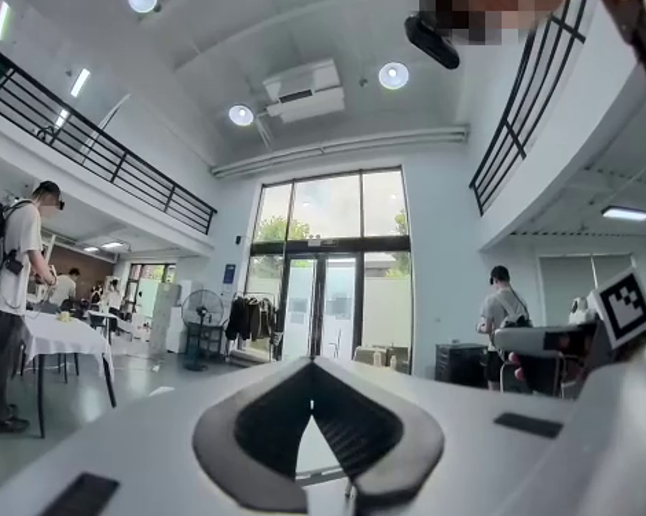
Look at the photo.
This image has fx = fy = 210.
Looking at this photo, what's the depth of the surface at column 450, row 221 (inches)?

139 in

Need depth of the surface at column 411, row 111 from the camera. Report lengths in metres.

4.01 m

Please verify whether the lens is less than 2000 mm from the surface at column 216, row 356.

No

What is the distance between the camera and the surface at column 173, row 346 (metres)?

3.76 m

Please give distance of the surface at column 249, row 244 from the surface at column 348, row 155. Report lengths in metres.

3.12 m

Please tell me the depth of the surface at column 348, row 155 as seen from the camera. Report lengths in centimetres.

442 cm

